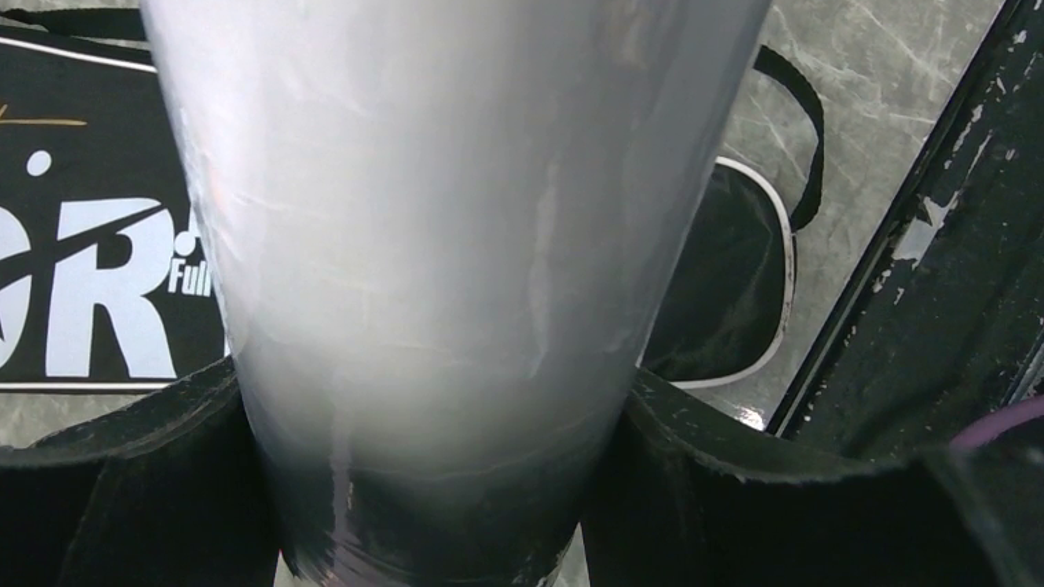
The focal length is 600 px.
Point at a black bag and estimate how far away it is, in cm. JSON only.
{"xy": [46, 274], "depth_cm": 34.2}
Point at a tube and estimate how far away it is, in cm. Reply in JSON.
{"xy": [450, 88], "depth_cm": 5.0}
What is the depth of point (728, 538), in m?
0.06
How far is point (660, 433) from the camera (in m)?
0.08
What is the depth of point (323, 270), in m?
0.06
